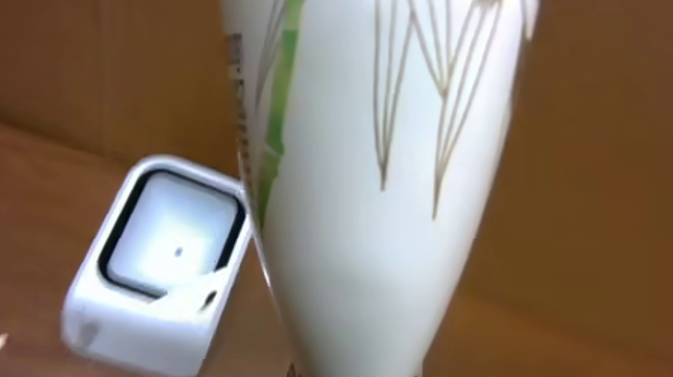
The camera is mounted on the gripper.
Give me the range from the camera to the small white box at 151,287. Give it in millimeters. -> 300 millimeters.
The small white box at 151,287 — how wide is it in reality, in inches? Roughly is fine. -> 3 inches.
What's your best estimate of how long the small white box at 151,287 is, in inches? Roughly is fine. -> 6 inches.
